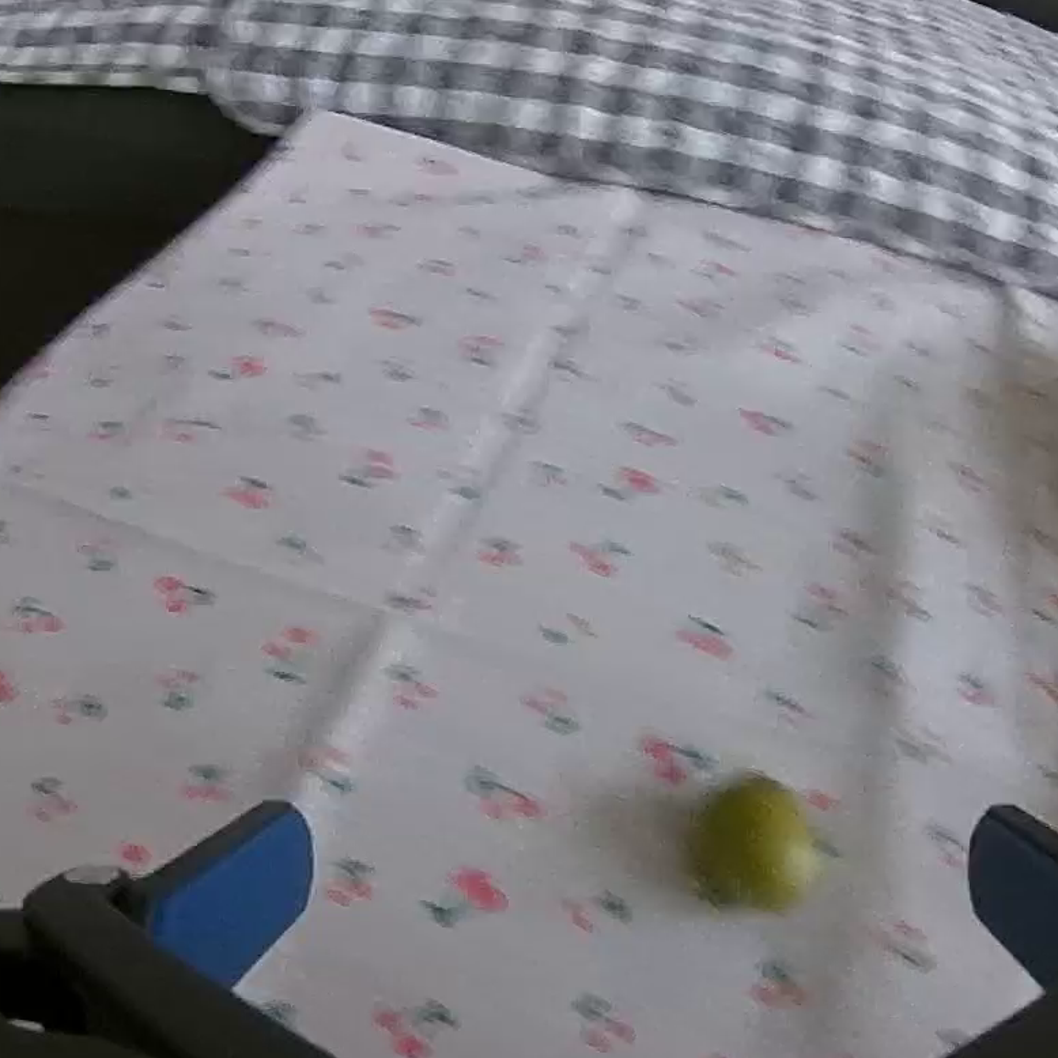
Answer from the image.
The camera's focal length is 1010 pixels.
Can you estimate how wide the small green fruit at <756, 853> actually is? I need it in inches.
1.2 inches
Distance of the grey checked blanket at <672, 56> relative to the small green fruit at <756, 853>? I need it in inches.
16.6 inches
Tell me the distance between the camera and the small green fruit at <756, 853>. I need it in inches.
9.1 inches
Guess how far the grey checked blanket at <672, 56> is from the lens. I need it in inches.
19.1 inches
